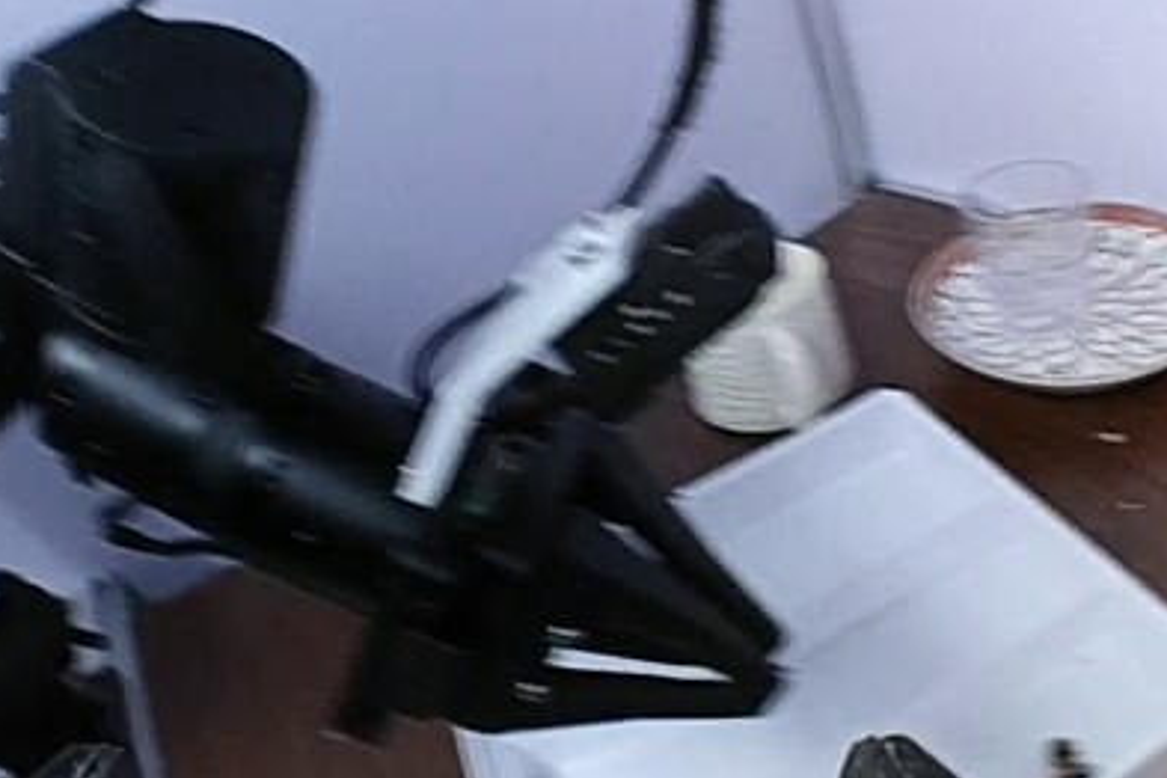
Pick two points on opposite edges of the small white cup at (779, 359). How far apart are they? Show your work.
Real size ≈ 10.5 cm
Opposite edges: (725, 428), (832, 293)
Size in pixels = √((832 − 725)² + (428 − 293)²) = 172 px
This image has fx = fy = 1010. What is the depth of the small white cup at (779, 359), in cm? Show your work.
Distance = focal length × real size / size in pixels = 1010 × 10.5 / 172 = 61.7 cm
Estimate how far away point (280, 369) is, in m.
0.244
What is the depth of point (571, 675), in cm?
22.9
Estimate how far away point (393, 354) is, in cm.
75.2
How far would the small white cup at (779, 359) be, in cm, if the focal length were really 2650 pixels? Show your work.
Distance = focal length × real size / size in pixels = 2650 × 10.5 / 172 = 161.8 cm
